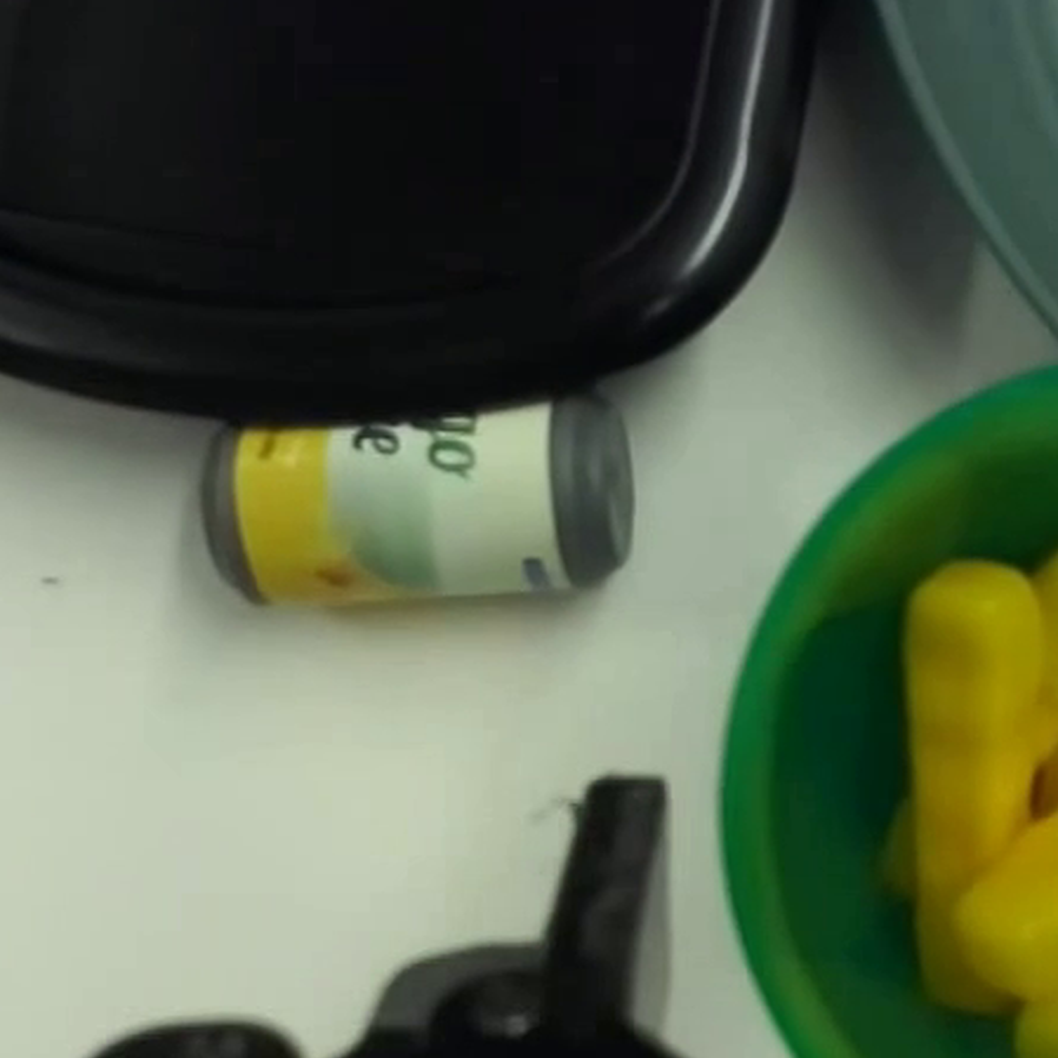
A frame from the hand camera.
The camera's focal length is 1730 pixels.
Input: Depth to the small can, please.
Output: 0.225 m
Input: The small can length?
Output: 0.056 m
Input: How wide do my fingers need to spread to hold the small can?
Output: 0.024 m
